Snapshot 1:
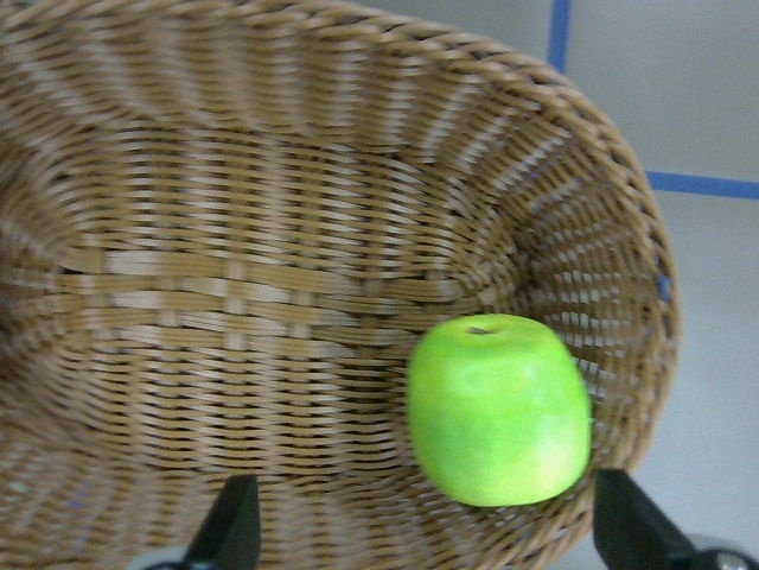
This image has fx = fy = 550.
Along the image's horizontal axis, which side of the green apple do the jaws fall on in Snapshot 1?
Left.
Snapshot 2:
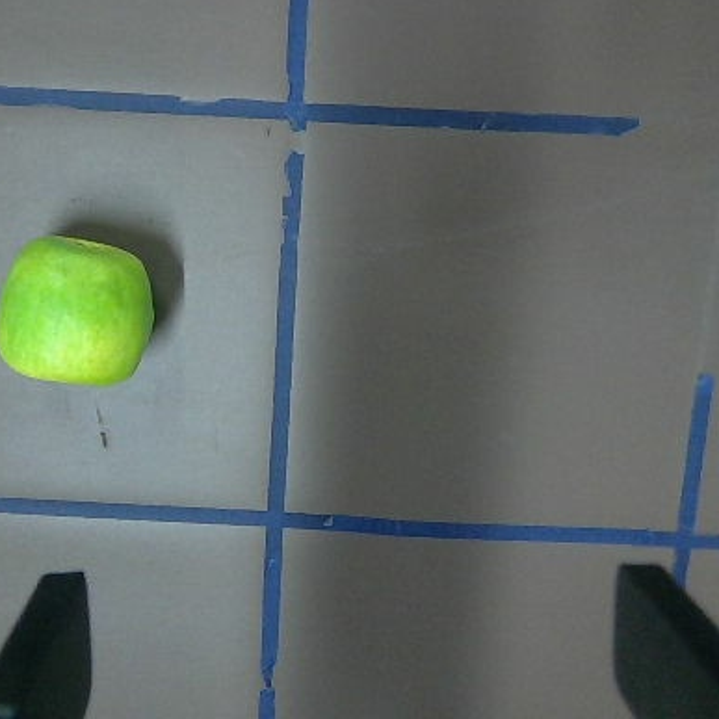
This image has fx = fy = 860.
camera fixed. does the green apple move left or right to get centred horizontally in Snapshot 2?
Right.
